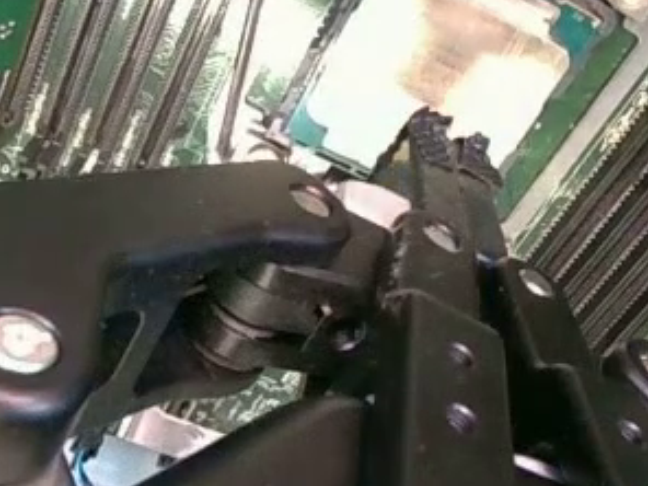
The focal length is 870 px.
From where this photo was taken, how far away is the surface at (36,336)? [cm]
It's about 7.2 centimetres away.
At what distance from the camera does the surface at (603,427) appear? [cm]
9.1 centimetres or so.
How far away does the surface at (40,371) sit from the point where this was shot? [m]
Approximately 0.069 metres.
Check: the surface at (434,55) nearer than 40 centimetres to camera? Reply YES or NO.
YES.
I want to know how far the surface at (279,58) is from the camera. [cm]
Roughly 18.1 centimetres from the viewpoint.
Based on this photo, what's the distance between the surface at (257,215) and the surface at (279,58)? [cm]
8.5 centimetres or so.
